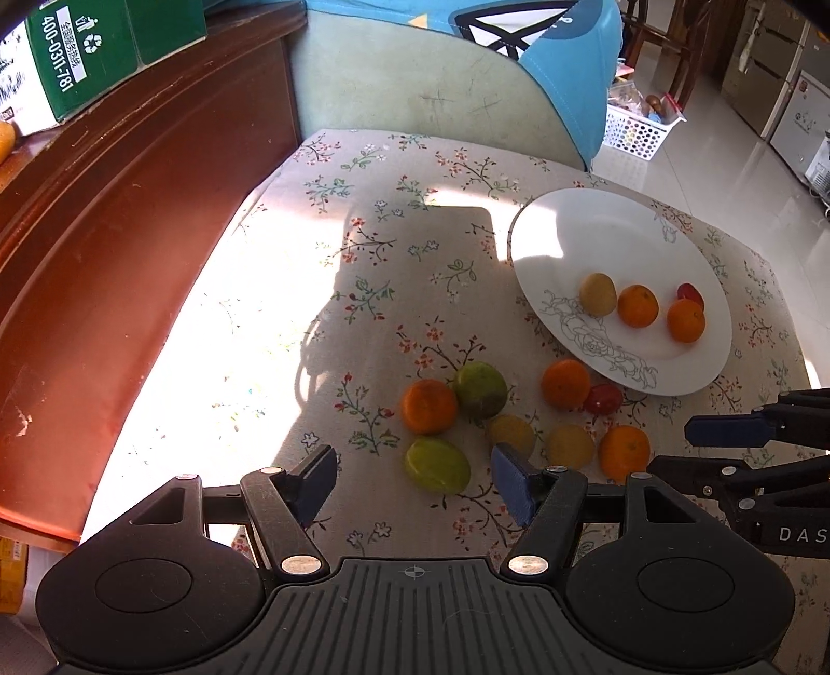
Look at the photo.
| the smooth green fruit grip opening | 4 centimeters |
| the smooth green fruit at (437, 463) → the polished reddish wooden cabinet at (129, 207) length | 24 centimeters |
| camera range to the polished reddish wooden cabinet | 18 centimeters |
